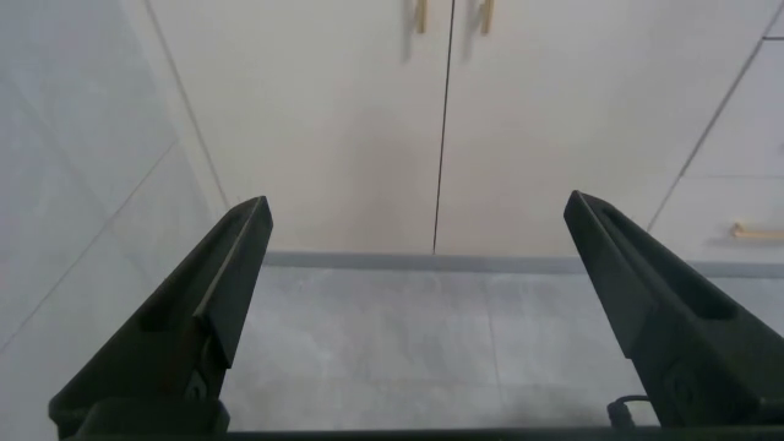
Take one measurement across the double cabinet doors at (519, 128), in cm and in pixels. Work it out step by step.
Actual size ≈ 83.1 cm
Edge pixels: (199, 128), (704, 128)
Size in pixels = 704 - 199 = 505 px
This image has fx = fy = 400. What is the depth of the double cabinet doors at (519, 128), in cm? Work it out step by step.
Depth = focal length × actual size / size in pixels = 400 × 83.1 / 505 = 65.8 cm
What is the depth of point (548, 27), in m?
0.535
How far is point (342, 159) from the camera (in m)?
0.702
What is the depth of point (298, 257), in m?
0.977
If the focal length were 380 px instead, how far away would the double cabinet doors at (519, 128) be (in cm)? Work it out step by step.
Depth = focal length × actual size / size in pixels = 380 × 83.1 / 505 = 62.5 cm
